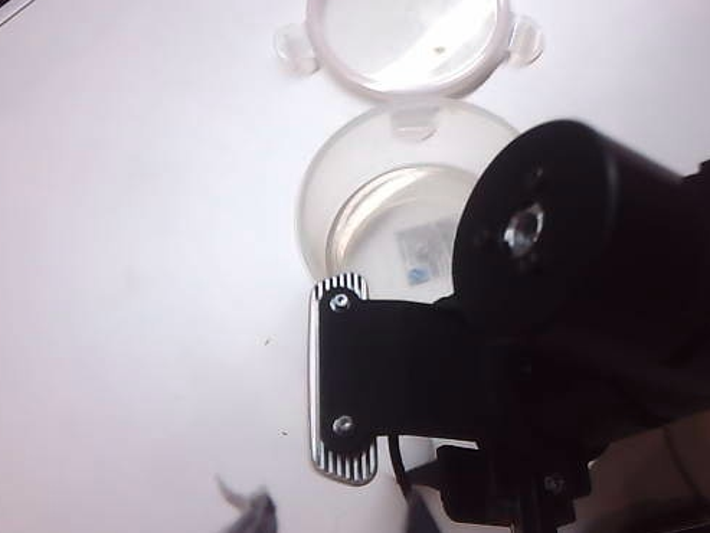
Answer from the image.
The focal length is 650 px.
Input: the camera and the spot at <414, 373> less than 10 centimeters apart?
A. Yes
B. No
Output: B.
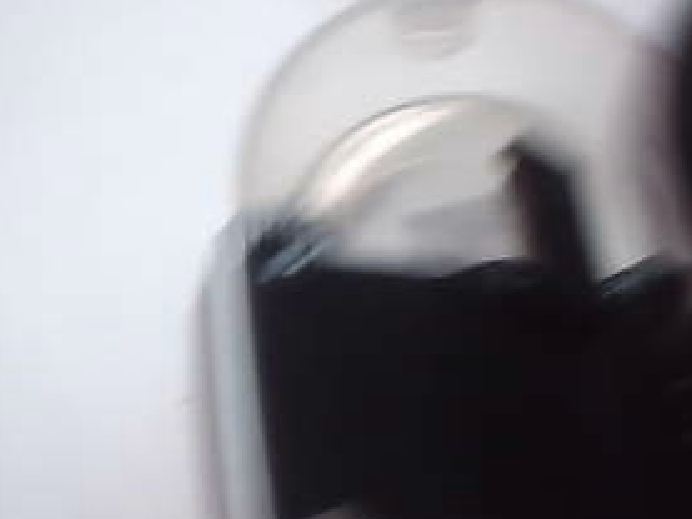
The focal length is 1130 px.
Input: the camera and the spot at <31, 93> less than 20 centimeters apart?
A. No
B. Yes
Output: A.
